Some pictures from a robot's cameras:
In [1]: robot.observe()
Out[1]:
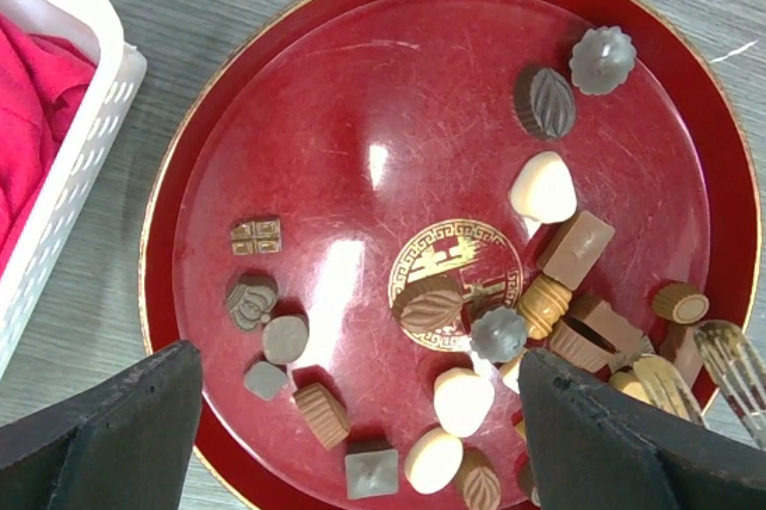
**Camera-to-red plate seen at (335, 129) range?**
approx. 282 mm

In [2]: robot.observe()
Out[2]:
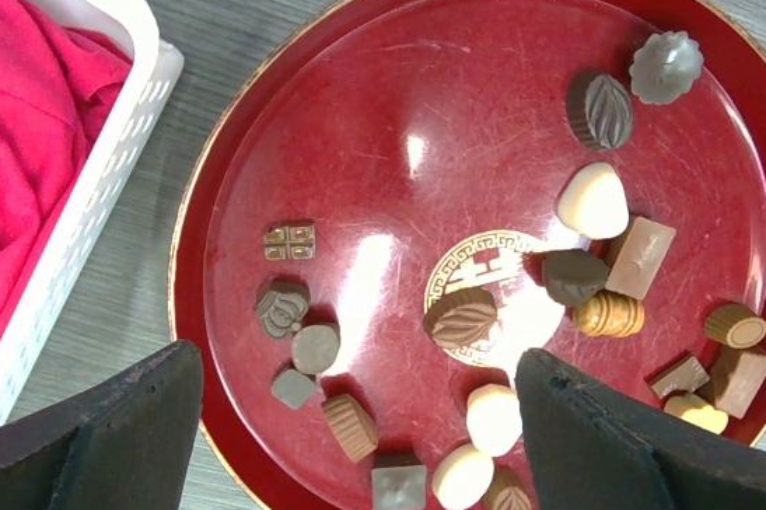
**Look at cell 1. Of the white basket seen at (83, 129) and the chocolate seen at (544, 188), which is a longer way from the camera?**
the chocolate

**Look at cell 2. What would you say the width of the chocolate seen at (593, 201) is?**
approx. 33 mm

